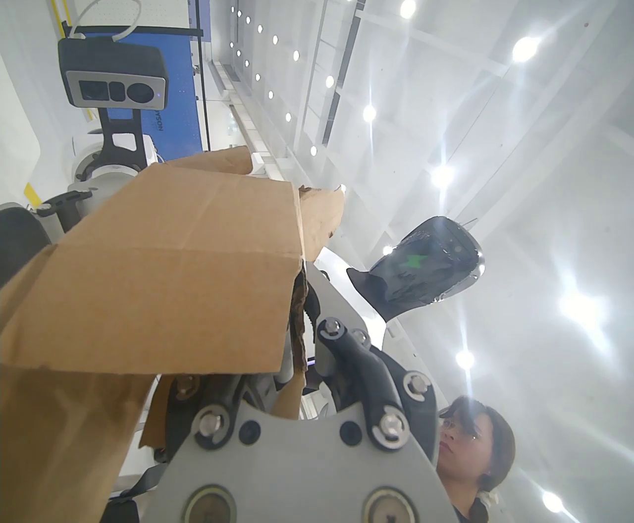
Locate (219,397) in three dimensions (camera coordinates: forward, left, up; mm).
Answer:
(63, 23, -36)

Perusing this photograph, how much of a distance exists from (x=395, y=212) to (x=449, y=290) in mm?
4599

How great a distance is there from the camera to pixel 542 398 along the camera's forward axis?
9.621 ft

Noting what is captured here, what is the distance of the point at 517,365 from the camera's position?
326.4 cm

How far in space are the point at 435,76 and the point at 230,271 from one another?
5.015 metres

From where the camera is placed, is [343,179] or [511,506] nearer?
[511,506]

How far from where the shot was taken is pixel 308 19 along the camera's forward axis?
473.8cm

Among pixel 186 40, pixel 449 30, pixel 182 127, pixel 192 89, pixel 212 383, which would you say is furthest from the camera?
pixel 449 30

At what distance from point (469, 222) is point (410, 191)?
112.9 cm

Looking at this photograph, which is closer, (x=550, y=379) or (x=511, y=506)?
(x=550, y=379)

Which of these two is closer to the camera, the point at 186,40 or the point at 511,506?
the point at 186,40

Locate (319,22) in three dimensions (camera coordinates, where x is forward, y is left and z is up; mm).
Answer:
(4562, -334, 4999)

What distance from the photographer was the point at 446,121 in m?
3.585

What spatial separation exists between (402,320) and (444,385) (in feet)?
4.515

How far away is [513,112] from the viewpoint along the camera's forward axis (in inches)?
115.47

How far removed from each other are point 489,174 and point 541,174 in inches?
25.93

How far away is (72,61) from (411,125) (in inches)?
197.29

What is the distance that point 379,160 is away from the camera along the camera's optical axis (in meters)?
4.704

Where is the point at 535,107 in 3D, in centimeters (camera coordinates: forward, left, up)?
(271.7, -295.2, 200.7)

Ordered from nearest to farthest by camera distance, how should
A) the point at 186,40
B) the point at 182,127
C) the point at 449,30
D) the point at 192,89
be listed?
the point at 186,40 → the point at 192,89 → the point at 182,127 → the point at 449,30

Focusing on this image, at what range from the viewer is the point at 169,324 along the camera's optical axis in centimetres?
6.3

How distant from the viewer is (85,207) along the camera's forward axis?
16.4 cm

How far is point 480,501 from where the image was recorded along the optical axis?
52.9 centimetres
